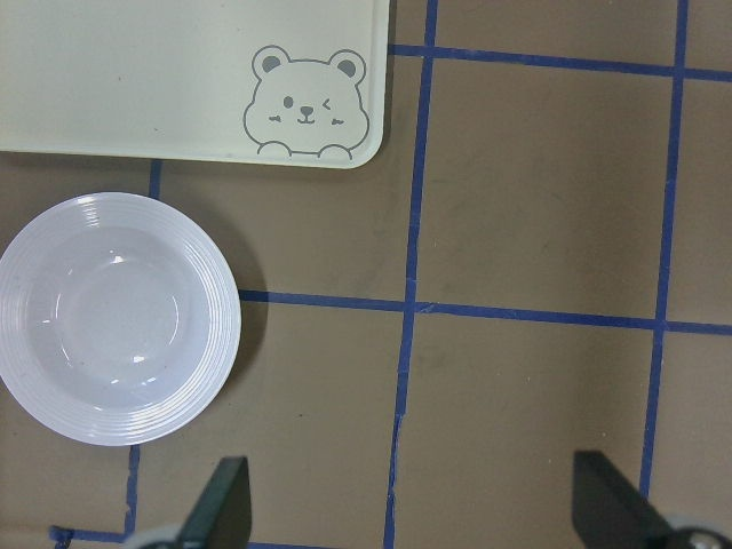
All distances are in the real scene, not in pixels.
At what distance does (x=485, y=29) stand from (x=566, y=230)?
0.205m

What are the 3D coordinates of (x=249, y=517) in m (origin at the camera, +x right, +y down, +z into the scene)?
(-0.035, 0.070, 0.150)

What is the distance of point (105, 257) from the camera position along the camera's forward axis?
1.591 feet

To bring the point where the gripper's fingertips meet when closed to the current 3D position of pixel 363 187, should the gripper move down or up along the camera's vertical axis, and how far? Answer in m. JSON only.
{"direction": "up", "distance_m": 0.139}

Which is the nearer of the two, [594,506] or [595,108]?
[594,506]

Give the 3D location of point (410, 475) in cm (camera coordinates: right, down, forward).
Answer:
(3.6, 19.5, 50.5)

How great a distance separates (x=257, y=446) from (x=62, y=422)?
17.4 cm

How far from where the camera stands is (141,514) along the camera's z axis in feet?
1.645

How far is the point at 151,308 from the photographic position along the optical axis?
49.3 centimetres

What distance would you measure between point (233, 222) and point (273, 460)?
22.9cm

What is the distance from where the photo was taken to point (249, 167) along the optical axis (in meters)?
0.496

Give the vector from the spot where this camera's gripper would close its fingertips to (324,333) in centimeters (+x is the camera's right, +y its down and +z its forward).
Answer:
(-5.7, -0.1, 34.1)

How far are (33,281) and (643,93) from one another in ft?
1.933

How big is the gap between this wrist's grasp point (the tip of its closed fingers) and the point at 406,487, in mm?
376

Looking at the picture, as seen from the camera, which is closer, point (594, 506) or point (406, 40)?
point (594, 506)

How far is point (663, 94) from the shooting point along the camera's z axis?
0.501 meters

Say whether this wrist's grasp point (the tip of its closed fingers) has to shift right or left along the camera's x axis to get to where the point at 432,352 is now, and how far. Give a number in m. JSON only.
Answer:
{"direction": "right", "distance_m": 0.046}

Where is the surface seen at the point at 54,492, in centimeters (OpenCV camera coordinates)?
(-30.3, 21.1, 49.9)

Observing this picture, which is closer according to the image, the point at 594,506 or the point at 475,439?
the point at 594,506

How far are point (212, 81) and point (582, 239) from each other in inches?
14.92

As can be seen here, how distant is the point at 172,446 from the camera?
0.501 m

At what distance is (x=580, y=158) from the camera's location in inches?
19.73

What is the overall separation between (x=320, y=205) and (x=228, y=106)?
12.5 centimetres

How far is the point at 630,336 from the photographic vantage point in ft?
1.658

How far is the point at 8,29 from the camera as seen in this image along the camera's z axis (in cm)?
48.8
